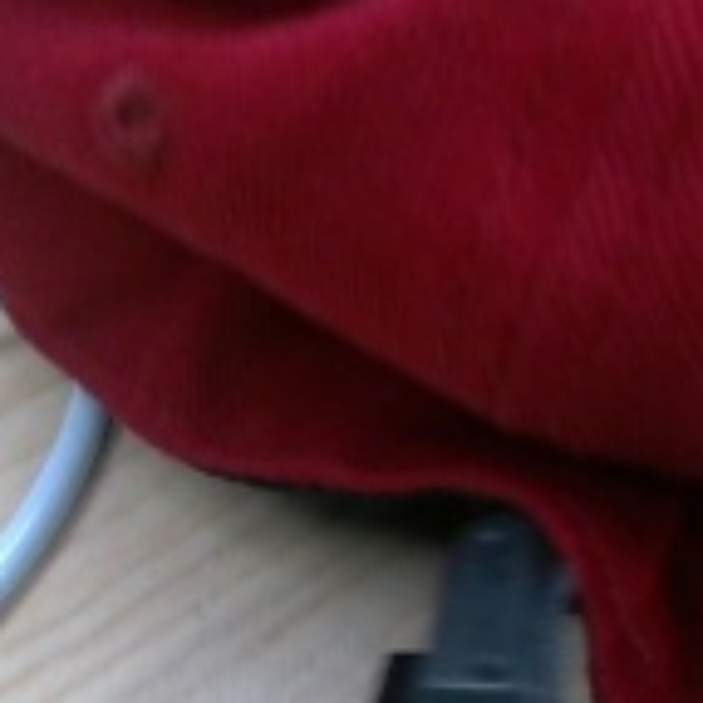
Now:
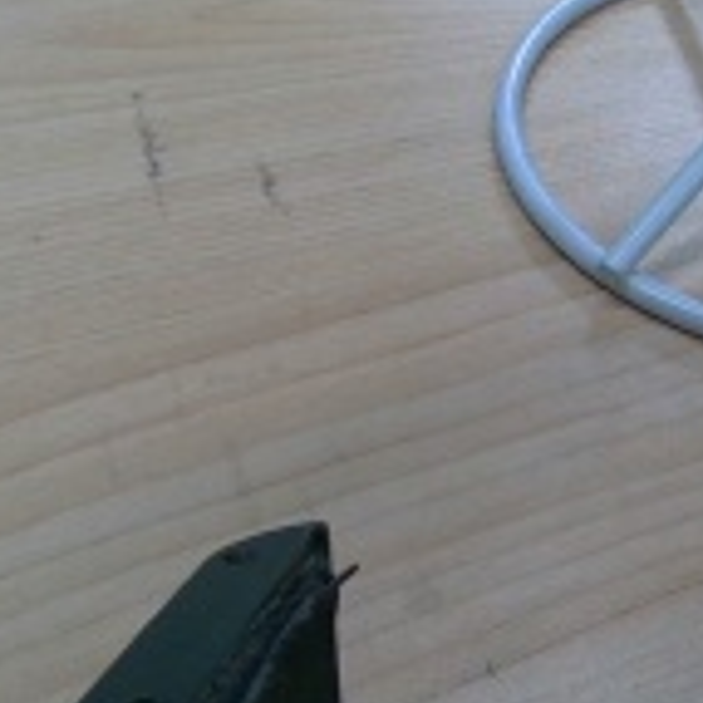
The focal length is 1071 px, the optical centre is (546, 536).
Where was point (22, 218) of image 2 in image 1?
out of view
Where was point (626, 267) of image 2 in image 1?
out of view
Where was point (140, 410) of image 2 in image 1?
out of view
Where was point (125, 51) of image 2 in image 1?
out of view
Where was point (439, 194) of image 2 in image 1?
out of view
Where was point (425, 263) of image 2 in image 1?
out of view
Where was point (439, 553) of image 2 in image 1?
out of view
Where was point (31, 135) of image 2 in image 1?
out of view
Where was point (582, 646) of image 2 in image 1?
out of view
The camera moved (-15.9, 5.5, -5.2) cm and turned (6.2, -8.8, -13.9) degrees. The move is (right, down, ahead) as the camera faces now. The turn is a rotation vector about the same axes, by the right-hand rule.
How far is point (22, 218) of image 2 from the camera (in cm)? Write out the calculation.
In image 1: out of view, so can't triangulate
Depth ≈ 20.5 cm
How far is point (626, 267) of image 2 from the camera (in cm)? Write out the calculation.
In image 1: out of view, so can't triangulate
Depth ≈ 19.3 cm
